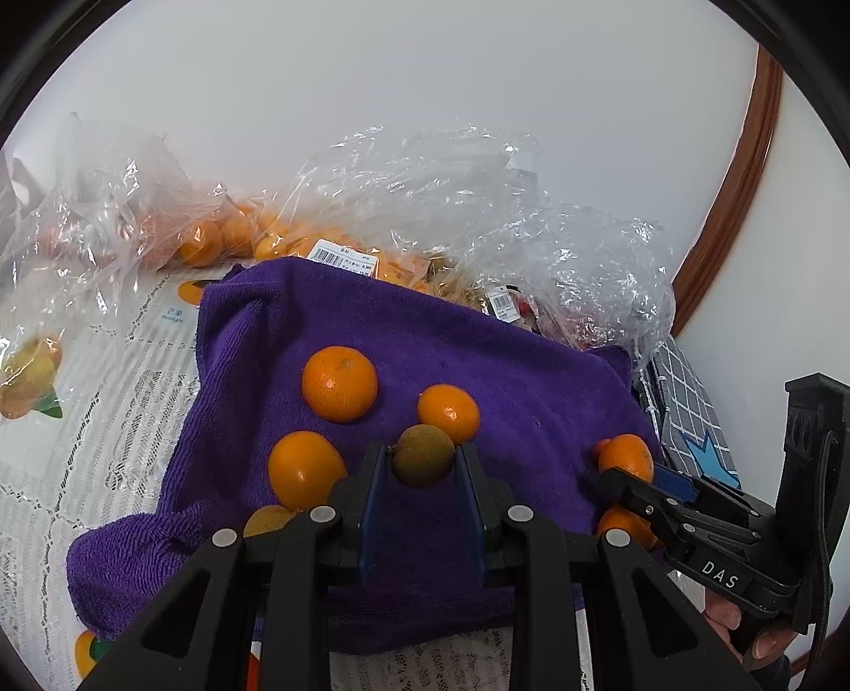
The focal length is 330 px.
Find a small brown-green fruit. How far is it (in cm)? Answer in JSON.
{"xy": [423, 455], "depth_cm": 11.5}
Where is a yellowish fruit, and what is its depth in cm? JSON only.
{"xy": [268, 520], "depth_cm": 9.6}
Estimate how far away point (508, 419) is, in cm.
22.4
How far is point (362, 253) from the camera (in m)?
0.262
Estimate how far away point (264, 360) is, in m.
0.164
